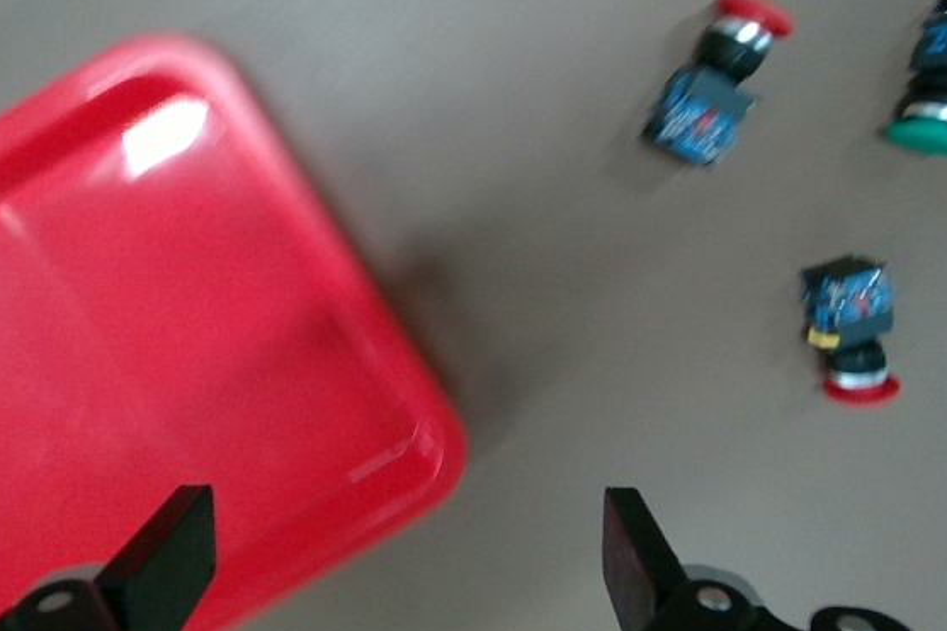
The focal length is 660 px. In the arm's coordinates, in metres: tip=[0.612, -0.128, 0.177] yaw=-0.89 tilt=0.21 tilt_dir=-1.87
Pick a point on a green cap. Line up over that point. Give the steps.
Green cap: pixel (925, 135)
Going straight down, the gripper lands at: (390, 283)
Offset right in the picture ≈ 0.274 m
Offset up in the picture ≈ 0.071 m
Picture right, in the arm's axes = (cos(yaw), sin(yaw)) = (cos(-0.89), sin(-0.89)) = (0.629, -0.777)
Picture up, in the arm's axes = (-sin(yaw), cos(yaw)) = (0.777, 0.629)
Move = offset right × picture right + offset up × picture up = 0.274 × (0.629, -0.777) + 0.071 × (0.777, 0.629) = (0.228, -0.168) m
New position = tip + move = (0.612, -0.128) + (0.228, -0.168) = (0.840, -0.296) m
Length of the move = √(0.228² + (-0.168)²) = 0.283 m
Lined up before the move (within 0.02 m)? 0.283 ≥ 0.02, so no
